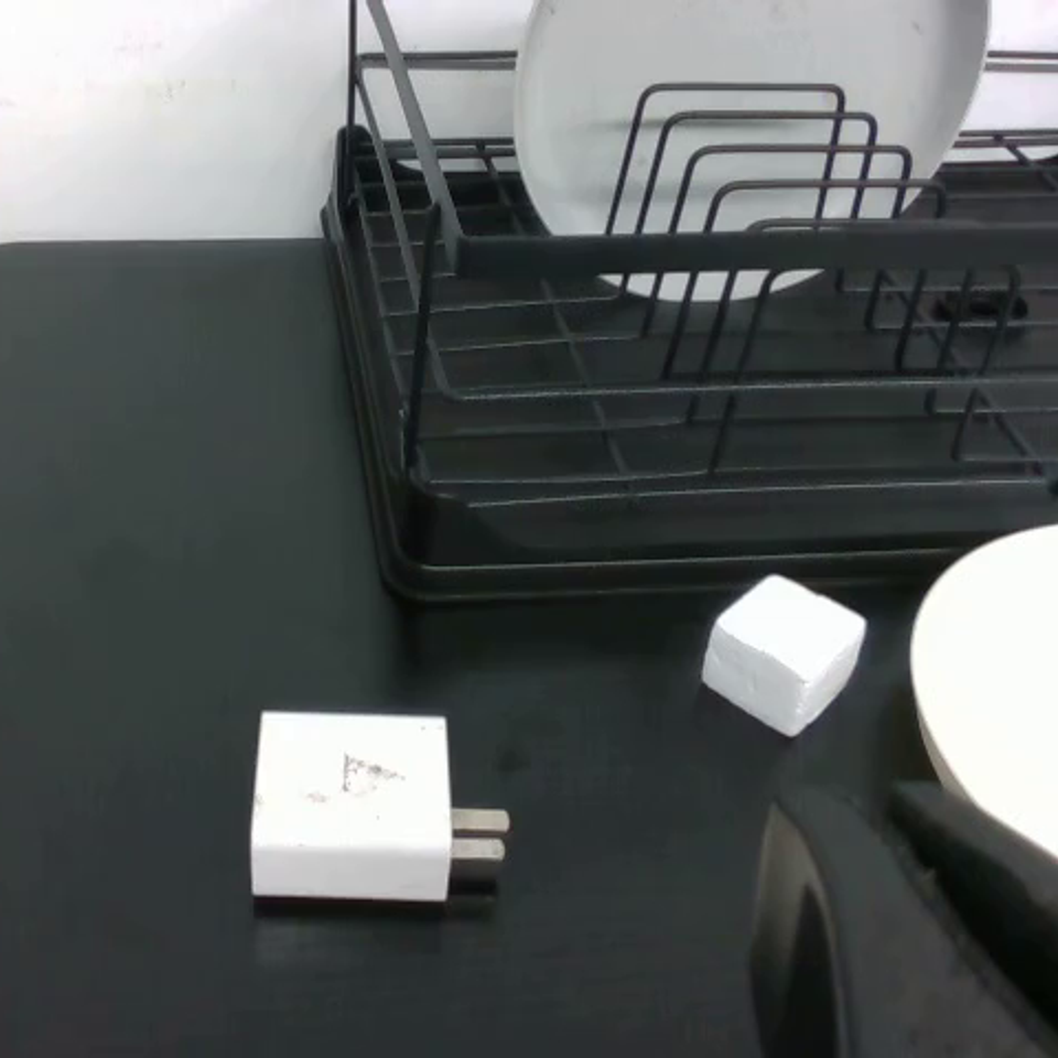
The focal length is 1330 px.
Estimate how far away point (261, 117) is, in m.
0.656
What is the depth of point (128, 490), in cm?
51.2
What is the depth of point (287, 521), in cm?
49.9
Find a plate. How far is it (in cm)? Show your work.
Location: (907, 60)
Opposite edges: (514, 117), (962, 117)
Size in pixels = 962 - 514 = 448 px
Actual size ~ 18.2 cm
Distance = focal length * actual size / size in pixels = 1330 * 18.2 / 448 = 54.0 cm
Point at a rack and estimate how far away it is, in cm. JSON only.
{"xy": [571, 435], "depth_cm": 52.7}
